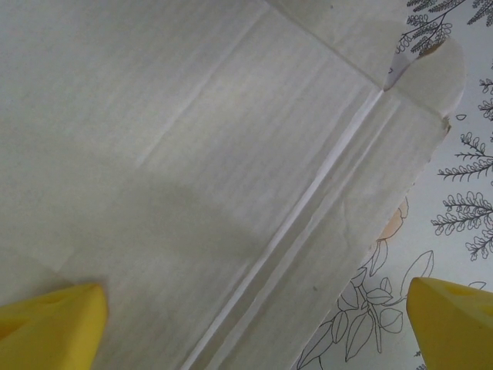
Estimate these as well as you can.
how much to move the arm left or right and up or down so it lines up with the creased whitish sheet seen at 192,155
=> 0.8 inches left, 1.4 inches up.
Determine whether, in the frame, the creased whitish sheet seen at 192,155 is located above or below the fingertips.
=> Above.
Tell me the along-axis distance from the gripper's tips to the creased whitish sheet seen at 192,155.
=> 1.2 inches.
